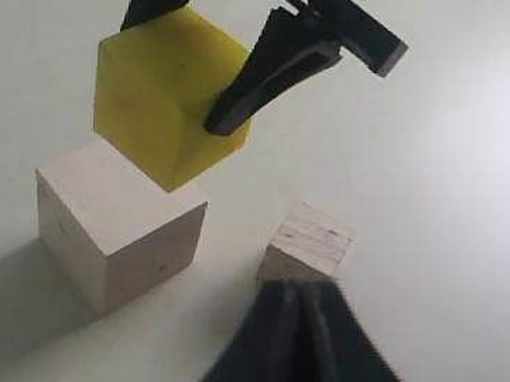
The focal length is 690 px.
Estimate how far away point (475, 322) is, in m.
0.537
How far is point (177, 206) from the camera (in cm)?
44.1
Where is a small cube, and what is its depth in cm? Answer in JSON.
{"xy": [120, 234], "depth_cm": 41.8}
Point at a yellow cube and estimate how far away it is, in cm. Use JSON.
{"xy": [164, 69], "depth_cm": 31.6}
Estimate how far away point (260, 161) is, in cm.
59.5
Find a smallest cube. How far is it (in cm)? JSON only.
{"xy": [305, 253], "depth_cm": 47.8}
